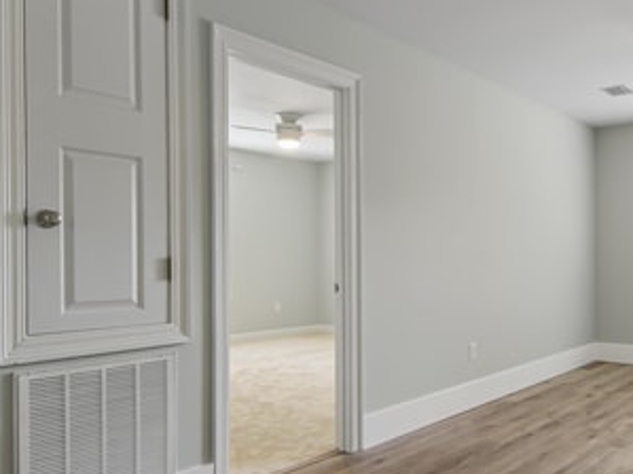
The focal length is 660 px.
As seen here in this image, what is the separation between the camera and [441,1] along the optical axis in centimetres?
352

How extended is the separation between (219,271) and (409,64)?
1962 millimetres

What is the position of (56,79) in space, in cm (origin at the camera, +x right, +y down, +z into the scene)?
(-93, -58, 268)

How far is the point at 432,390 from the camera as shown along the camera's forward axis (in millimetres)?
4330

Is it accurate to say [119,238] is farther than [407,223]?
No

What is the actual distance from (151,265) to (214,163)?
55 cm

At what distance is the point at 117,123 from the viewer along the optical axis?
2.85 meters

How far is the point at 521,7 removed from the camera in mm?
3523

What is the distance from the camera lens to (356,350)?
380 centimetres

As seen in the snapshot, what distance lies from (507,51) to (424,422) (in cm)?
251

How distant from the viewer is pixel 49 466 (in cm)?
264

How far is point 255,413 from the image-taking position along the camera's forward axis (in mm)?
4902

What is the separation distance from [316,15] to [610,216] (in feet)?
13.7

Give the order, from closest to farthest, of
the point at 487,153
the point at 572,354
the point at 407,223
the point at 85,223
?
1. the point at 85,223
2. the point at 407,223
3. the point at 487,153
4. the point at 572,354

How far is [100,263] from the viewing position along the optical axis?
9.16 ft

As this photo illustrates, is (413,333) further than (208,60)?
Yes

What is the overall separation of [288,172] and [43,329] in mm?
7364

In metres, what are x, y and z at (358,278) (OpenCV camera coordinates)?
(0.26, 0.24, 3.84)

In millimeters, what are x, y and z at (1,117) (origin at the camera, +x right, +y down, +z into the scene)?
(-1050, -410, 2546)

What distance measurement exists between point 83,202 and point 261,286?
677cm

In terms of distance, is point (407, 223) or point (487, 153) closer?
point (407, 223)

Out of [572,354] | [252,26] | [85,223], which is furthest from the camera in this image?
[572,354]

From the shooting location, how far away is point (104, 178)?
9.22 feet
